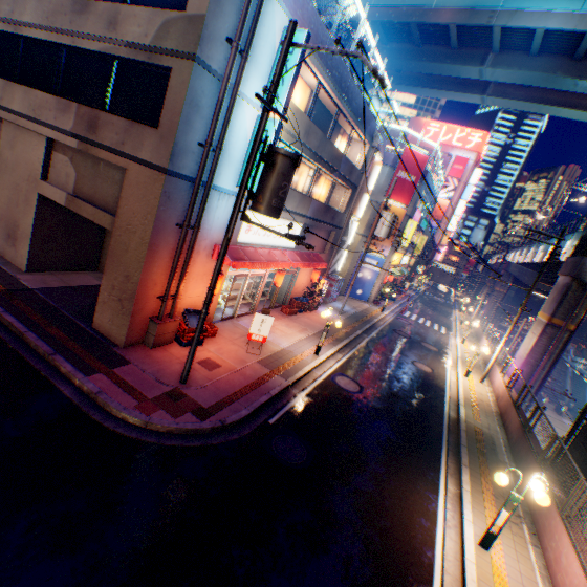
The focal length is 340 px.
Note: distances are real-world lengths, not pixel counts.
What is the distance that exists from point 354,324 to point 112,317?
16.1 metres

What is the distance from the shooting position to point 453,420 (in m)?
14.9

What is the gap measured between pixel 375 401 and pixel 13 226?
54.4 ft

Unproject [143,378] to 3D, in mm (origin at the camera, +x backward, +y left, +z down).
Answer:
(-9704, 4386, 2483)

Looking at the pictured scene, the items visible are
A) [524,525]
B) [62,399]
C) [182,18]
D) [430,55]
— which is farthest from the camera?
[430,55]

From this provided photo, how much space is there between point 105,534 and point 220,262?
6.22 metres

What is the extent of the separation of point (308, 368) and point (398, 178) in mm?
21041

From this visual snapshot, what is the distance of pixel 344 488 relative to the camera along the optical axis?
877cm

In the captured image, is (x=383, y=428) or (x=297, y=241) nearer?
(x=297, y=241)

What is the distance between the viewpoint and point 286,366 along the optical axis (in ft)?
44.9

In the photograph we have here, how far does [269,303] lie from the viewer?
21027mm

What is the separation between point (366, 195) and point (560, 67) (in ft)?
65.4

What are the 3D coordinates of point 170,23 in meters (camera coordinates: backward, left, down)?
(-9.01, 3.35, -7.32)

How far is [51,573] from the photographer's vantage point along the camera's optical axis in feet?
16.4

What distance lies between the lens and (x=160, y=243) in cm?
1035

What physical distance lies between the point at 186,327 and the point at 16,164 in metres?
9.62

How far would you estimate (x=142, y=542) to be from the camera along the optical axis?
19.2 ft

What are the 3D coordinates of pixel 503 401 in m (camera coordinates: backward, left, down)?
(-17.12, -10.59, 5.46)

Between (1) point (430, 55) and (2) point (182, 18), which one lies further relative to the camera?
(1) point (430, 55)

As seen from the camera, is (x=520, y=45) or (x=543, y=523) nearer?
(x=543, y=523)

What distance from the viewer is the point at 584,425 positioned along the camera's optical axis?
42.3 feet

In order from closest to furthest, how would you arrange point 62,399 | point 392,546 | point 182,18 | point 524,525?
1. point 392,546
2. point 62,399
3. point 182,18
4. point 524,525

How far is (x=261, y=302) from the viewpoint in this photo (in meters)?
20.6
